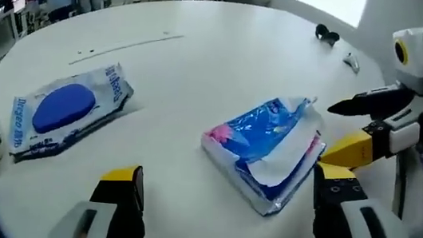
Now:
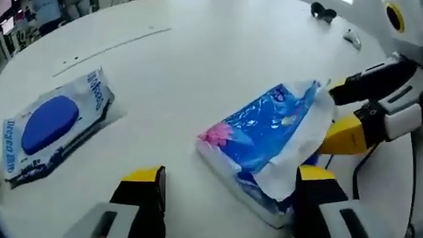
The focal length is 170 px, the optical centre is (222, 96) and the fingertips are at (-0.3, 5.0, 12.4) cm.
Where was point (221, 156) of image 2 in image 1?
[222, 151]
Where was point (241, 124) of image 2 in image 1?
[240, 127]
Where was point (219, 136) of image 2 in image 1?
[221, 135]
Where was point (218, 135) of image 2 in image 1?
[220, 134]
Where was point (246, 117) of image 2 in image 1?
[244, 123]
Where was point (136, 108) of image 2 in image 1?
[152, 104]
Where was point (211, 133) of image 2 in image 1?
[215, 132]
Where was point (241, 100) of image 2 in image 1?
[242, 108]
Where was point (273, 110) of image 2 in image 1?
[268, 119]
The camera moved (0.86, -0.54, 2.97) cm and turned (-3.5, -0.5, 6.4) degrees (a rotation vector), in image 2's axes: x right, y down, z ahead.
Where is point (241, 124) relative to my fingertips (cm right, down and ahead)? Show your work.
In image 1: (240, 127)
Lens distortion: too large to triangulate
Depth by eye ≈ 15.8 cm
Right of the camera = (x - centre x) * depth / focal length = (241 - 222) * 15.8 / 170 = 1.8 cm
Down from the camera = (y - centre y) * depth / focal length = (124 - 96) * 15.8 / 170 = 2.6 cm
Offset = (right, down, depth) - fingertips = (1.8, 2.6, 15.8) - (-0.3, 5.0, 12.4) = (2.1, -2.4, 3.4) cm
Between the fingers? no
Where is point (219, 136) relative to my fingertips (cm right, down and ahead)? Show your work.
In image 1: (221, 135)
Lens distortion: small
With the camera's turn undone = (221, 135) rotated by (3.5, 0.5, -6.4) degrees = (226, 124)
Parallax in y = 124 - 136 = -12 px
Pixels from centre = 124 - 96 = 28 px
Depth = (focal length * move down - pixels from centre * move ahead) / parallax = (170 * (-0.54) - 28 * 2.97) / (-12) = (-91.8 - 83.16) / (-12) = -174.96 / (-12) = 14.6 cm
Right of the camera = (x - centre x) * depth / focal length = (219 - 222) * 14.6 / 170 = -0.3 cm
Down from the camera = (y - centre y) * depth / focal length = (136 - 96) * 14.6 / 170 = 3.4 cm
Offset = (right, down, depth) - fingertips = (-0.3, 3.4, 14.6) - (-0.3, 5.0, 12.4) = (0.0, -1.6, 2.2) cm
Between the fingers? no
